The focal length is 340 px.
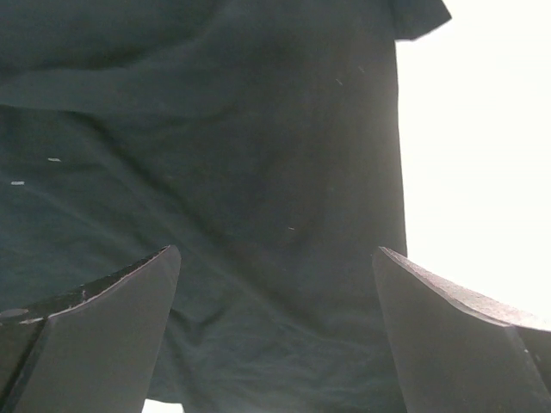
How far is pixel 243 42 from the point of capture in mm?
229

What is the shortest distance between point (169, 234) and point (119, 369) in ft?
0.63

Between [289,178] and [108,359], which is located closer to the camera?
[108,359]

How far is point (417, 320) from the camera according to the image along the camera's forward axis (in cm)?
10.3

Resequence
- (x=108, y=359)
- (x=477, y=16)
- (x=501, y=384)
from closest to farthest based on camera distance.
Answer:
1. (x=501, y=384)
2. (x=108, y=359)
3. (x=477, y=16)

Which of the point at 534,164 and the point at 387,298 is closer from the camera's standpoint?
the point at 387,298

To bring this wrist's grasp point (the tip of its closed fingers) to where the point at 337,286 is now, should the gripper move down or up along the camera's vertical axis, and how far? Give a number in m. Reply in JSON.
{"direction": "down", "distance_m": 0.043}

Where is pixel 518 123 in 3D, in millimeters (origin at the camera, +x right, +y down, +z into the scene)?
(162, -59, 222)

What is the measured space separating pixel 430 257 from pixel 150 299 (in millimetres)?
214

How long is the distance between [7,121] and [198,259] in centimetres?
19.6

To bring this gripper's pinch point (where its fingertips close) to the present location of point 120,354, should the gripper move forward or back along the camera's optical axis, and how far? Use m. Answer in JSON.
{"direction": "back", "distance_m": 0.055}

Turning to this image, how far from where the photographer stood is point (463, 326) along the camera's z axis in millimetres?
77

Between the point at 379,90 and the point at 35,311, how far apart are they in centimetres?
22.5

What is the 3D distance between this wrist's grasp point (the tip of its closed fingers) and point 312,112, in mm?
126

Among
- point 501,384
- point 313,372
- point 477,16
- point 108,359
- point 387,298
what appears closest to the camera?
point 501,384

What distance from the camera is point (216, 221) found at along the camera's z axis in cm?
26.8

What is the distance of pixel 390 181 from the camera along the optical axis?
24.1cm

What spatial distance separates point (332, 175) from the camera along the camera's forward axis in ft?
0.80

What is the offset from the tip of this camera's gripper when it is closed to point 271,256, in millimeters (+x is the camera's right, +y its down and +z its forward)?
(-3, 19, 120)

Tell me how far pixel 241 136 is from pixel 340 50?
0.09m

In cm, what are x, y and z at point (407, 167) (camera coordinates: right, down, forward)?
(9.4, -3.2, 24.1)

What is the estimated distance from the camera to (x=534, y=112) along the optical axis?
0.22m

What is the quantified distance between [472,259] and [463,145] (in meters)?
0.09

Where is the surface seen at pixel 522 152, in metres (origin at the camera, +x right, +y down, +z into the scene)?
(0.167, -0.040, 0.226)

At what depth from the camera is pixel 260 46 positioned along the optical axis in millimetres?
228

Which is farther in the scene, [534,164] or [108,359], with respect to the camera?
[534,164]

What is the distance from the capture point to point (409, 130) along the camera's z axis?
0.768 feet
